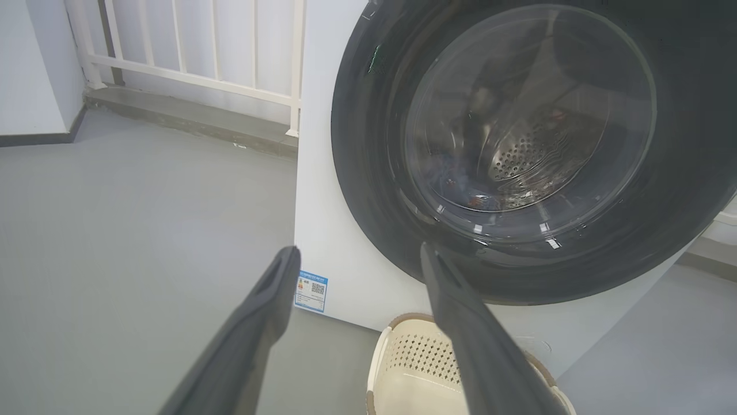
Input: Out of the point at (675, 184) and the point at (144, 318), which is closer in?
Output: point at (675, 184)
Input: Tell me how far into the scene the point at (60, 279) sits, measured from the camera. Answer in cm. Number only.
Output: 48.9
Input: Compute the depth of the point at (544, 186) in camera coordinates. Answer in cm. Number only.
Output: 38.7
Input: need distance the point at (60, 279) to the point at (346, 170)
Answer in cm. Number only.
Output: 58.9
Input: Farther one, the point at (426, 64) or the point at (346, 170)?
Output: point at (346, 170)
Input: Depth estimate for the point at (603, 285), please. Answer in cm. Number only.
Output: 36.8
